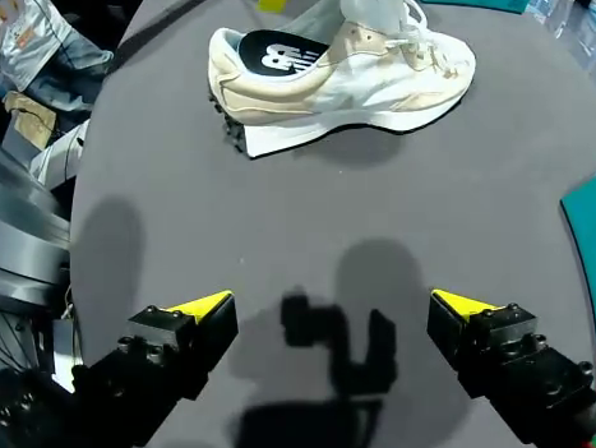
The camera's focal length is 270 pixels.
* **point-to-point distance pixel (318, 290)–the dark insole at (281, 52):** 207 millimetres
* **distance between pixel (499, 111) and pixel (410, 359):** 304 millimetres
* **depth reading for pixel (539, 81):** 253 millimetres
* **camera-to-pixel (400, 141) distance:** 252 millimetres
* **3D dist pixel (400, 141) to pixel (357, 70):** 94 millimetres
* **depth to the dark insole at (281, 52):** 201 millimetres
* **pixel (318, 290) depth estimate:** 222 millimetres
